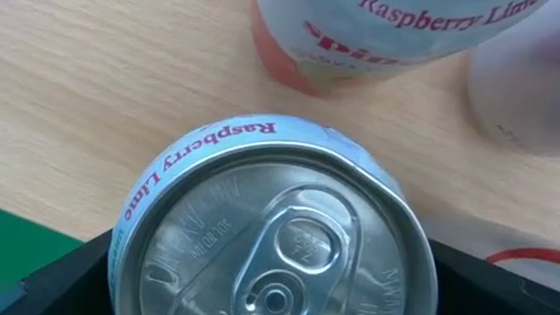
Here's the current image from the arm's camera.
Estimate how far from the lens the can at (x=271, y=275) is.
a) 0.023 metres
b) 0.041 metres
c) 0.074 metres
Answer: c
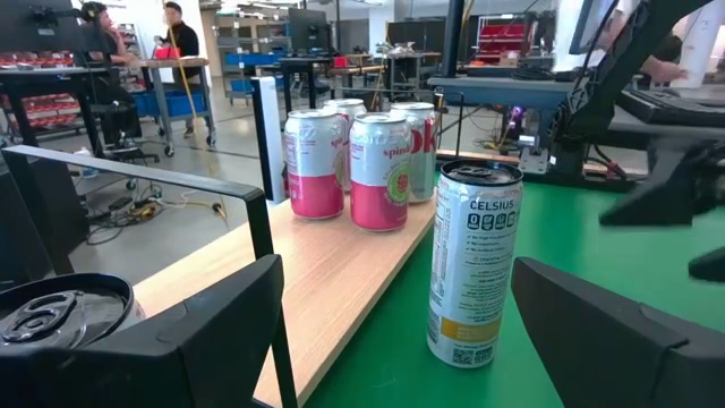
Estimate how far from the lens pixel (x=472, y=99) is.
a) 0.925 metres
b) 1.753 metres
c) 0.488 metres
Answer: a
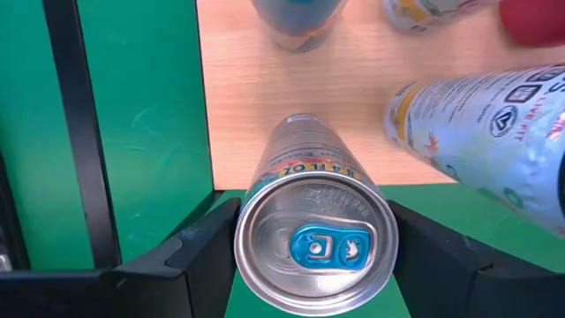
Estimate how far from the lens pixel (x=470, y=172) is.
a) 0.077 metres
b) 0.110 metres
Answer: b
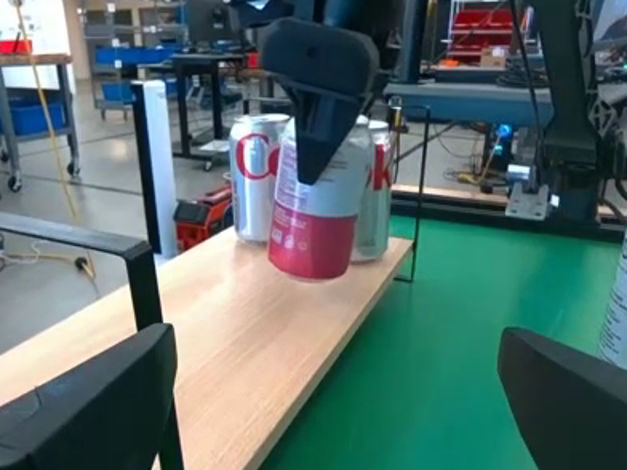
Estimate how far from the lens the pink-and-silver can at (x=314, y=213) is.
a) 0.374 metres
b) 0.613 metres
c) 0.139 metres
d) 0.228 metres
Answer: a
